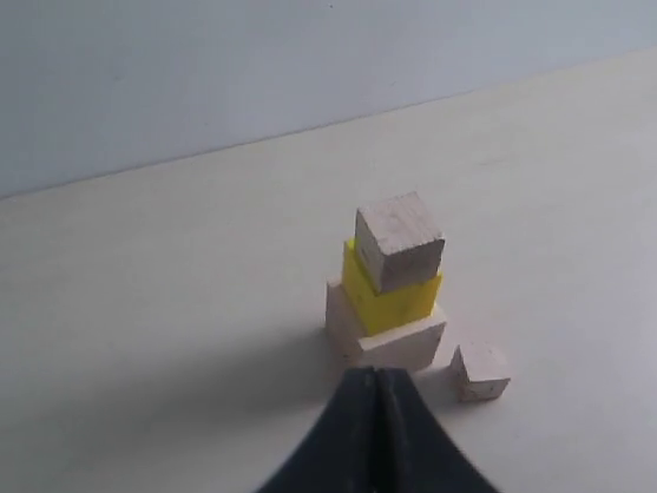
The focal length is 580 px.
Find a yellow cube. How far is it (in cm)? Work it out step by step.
Position in the image: (386, 311)
Edges: (342, 280), (430, 314)
Size in the image = sqrt((430 - 342)^2 + (314 - 280)^2) = 94 px
Physical size: about 8.0 cm
Distance = focal length * physical size / size in the image = 580 * 8.0 / 94 = 49.4 cm
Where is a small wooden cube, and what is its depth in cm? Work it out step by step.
Position in the image: (399, 241)
Edges: (387, 199), (411, 283)
Size in the image = sqrt((411 - 387)^2 + (283 - 199)^2) = 87 px
Physical size: about 6.6 cm
Distance = focal length * physical size / size in the image = 580 * 6.6 / 87 = 44.0 cm
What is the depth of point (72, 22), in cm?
54.0
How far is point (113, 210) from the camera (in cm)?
64.6
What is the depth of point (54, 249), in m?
0.606
